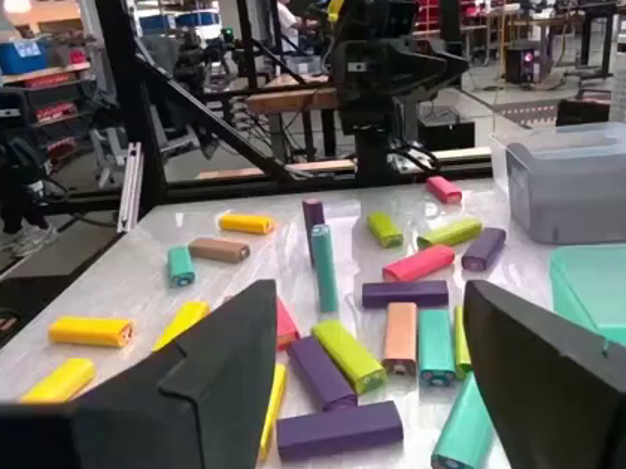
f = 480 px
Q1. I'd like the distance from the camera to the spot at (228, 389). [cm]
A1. 7.2 cm

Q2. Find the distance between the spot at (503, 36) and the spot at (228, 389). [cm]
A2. 481.6 cm

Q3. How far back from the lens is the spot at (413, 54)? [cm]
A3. 53.2 cm

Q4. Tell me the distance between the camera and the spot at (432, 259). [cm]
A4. 48.5 cm

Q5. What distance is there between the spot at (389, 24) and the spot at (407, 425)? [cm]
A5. 45.6 cm

